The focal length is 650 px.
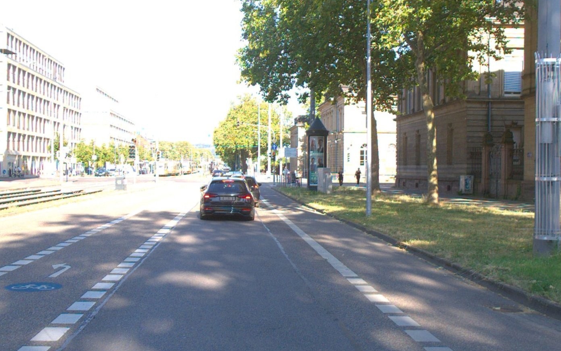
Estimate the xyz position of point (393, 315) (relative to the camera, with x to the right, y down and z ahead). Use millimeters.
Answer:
(1297, 1533, 7560)

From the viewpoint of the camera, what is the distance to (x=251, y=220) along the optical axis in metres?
22.2

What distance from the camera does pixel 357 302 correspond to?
828 cm

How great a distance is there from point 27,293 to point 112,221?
12.1 meters

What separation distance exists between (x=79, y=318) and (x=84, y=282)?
2.34 metres

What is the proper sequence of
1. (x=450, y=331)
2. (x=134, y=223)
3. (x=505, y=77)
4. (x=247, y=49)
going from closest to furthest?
(x=450, y=331) → (x=134, y=223) → (x=247, y=49) → (x=505, y=77)

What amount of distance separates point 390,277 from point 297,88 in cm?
2574

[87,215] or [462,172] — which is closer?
[87,215]

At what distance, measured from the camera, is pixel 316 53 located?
31963 millimetres

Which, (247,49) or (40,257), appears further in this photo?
(247,49)

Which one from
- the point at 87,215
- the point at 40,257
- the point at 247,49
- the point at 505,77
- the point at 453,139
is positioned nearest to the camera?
the point at 40,257

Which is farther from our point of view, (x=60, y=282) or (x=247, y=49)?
(x=247, y=49)

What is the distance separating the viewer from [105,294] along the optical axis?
837 centimetres

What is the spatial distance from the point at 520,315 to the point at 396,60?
109 feet

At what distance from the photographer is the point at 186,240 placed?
50.2ft

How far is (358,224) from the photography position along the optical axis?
65.9 feet

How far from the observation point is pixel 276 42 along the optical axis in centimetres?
3311

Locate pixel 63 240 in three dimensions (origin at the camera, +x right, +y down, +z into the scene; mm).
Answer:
(-4840, 1391, 14405)

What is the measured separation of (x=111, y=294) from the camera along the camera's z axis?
8410mm

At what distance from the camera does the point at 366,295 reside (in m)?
8.82

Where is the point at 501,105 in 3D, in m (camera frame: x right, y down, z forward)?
(12.84, -3.89, 38.42)

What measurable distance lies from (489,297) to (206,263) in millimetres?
4890

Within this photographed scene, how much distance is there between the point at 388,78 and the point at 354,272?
1205 inches
